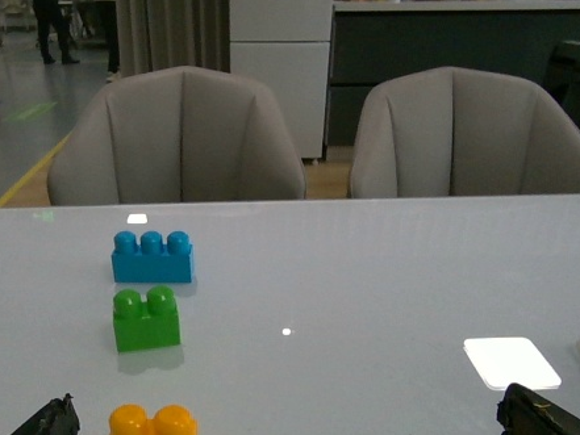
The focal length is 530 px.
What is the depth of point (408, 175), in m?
1.041
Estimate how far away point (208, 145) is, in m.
1.035
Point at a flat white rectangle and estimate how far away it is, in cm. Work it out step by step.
Pixel: (512, 363)
Opposite edges: (473, 364), (549, 362)
Apparent span = √((549 − 473)² + (364 − 362)²) = 76 px
Real span ≈ 7.2 cm
Distance = focal length × real span ÷ apparent span = 530 × 7.2 ÷ 76 = 50.2 cm
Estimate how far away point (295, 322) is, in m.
0.571
